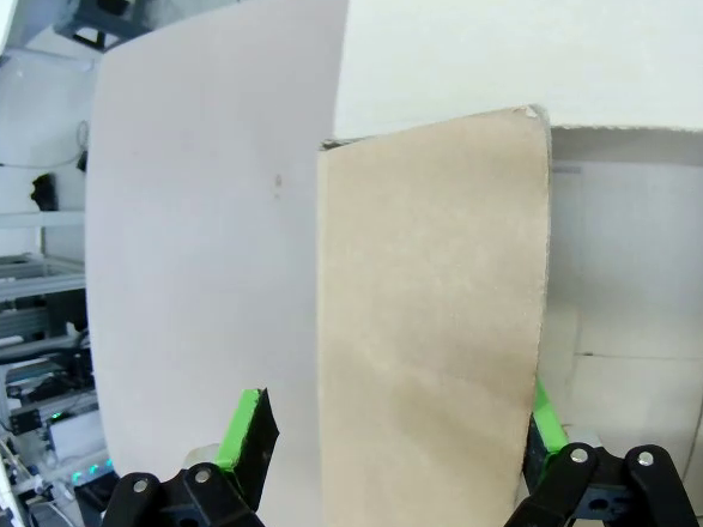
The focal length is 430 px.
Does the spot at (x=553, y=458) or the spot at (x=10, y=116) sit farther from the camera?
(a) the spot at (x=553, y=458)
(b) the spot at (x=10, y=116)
b
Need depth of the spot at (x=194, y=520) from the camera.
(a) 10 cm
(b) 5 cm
a
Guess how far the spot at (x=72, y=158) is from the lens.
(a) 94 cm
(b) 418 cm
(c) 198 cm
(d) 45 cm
c
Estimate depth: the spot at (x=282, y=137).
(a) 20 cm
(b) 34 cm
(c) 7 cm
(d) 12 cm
b
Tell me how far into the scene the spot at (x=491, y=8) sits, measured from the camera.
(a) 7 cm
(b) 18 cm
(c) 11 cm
b
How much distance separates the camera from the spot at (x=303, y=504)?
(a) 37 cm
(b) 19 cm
a
